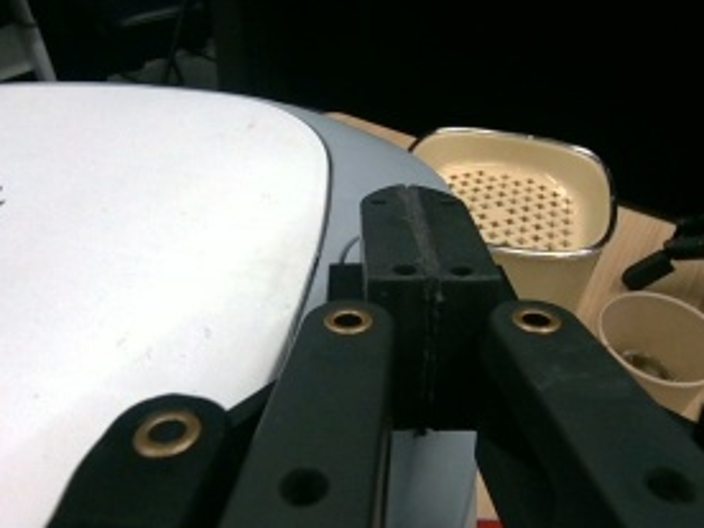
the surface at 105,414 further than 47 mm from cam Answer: yes
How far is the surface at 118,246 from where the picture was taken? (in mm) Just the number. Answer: 122
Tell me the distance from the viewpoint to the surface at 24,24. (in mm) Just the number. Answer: 1768
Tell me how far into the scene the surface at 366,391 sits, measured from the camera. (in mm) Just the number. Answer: 63
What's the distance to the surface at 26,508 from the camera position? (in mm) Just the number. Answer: 80
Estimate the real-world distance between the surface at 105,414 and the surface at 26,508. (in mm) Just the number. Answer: 17
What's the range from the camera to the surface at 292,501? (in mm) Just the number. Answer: 52
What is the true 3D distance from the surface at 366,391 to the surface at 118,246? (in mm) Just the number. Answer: 81
